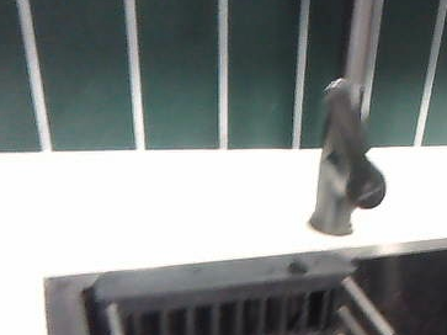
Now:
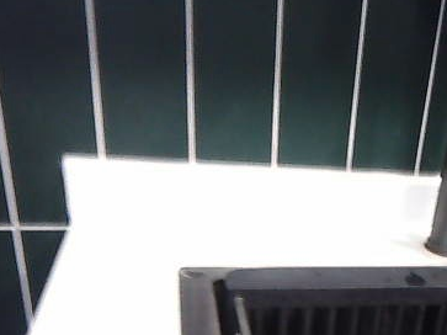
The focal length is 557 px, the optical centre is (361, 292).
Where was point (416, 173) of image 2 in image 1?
[296, 146]
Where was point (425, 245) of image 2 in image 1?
[309, 223]
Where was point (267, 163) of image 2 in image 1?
[133, 147]
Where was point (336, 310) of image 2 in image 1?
[219, 307]
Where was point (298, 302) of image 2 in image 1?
[177, 303]
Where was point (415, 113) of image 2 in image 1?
[288, 88]
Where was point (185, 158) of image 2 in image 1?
[38, 149]
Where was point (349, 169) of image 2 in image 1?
[223, 147]
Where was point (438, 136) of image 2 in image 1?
[315, 110]
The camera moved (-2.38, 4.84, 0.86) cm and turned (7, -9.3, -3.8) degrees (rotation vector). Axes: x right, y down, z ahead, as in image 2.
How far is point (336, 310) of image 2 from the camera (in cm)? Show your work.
In image 1: (219, 307)
Lens distortion: small
With the camera's turn undone = (219, 307) rotated by (-7, 9.3, 3.8) degrees = (308, 368)
Parallax in y = 368 - 310 = 58 px
Pixels from centre = 368 - 292 = 76 px
Depth = (focal length * move down - pixels from centre * move ahead) / parallax = (557 * 4.84 - 76 * 0.86) / 58 = (2695.88 - 65.36) / 58 = 2630.52 / 58 = 45.4 cm
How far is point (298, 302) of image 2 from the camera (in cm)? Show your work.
In image 1: (177, 303)
Lens distortion: small
With the camera's turn undone = (177, 303) rotated by (-7, 9.3, 3.8) degrees = (269, 361)
Parallax in y = 361 - 302 = 59 px
Pixels from centre = 361 - 292 = 69 px
Depth = (focal length * move down - pixels from centre * move ahead) / parallax = (557 * 4.84 - 69 * 0.86) / 59 = (2695.88 - 59.34) / 59 = 2636.54 / 59 = 44.7 cm
